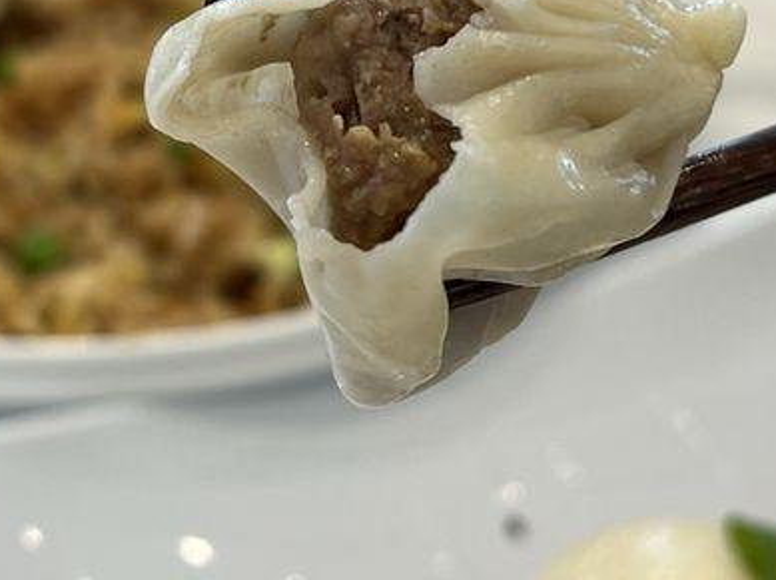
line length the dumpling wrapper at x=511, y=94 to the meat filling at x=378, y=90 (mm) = 13
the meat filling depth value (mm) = 210
